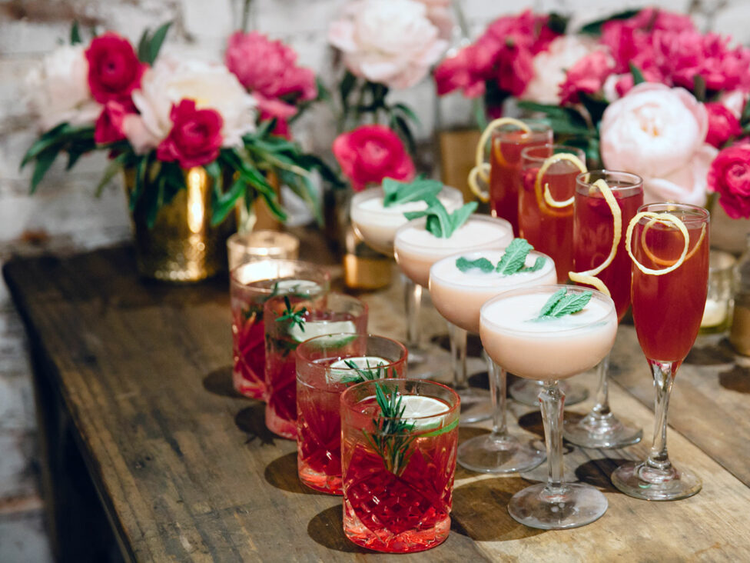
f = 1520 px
the flower arrangement at (176, 118) / the cocktail glass at (665, 332) distance:
0.51 m
longest extent of the cocktail glass at (665, 332):
0.21 m
the gold vase at (181, 234) z distance from camera:
1.46 m
required jaw opening for the gold vase at (181, 234):
0.11 m
the flower arrangement at (176, 118) end-to-end length:
0.28 m
